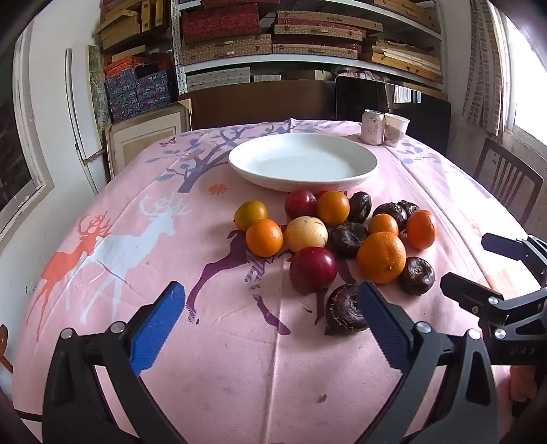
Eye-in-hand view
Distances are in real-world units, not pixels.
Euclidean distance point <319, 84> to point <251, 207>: 117.8 cm.
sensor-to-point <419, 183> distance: 32.0 cm.
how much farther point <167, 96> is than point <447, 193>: 77.0 cm.
